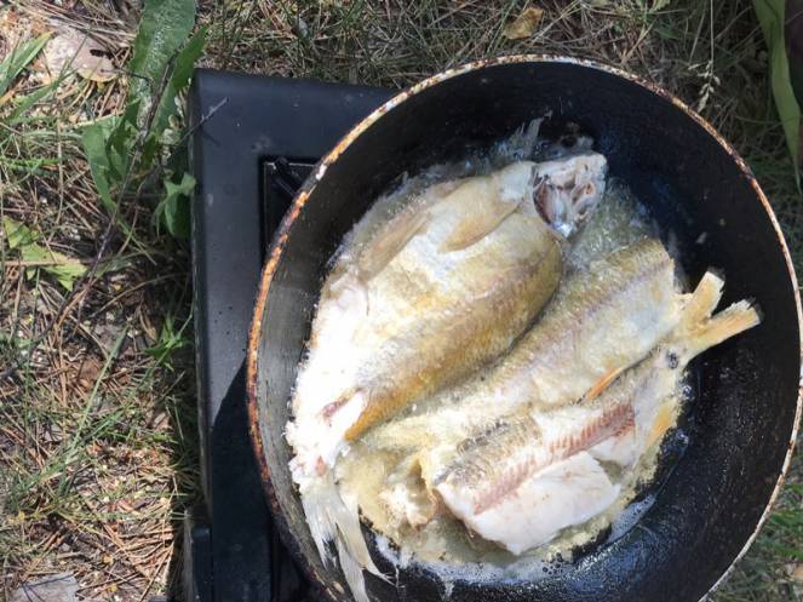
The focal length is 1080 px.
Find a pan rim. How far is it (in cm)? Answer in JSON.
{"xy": [270, 276], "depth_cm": 41.2}
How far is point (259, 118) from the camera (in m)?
0.48
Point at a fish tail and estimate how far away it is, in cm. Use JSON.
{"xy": [339, 533], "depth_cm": 46.0}
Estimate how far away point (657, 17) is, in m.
0.63
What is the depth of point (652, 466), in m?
0.55
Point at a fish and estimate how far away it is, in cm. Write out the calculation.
Position in the image: (426, 317)
Endpoints: (299, 492), (583, 154)
Span in the image = √((583 − 299)² + (492 − 154)²) = 441 px
Actual span ≈ 19.9 cm
Depth = focal length × actual span ÷ span in the image = 1080 × 19.9 ÷ 441 = 48.7 cm
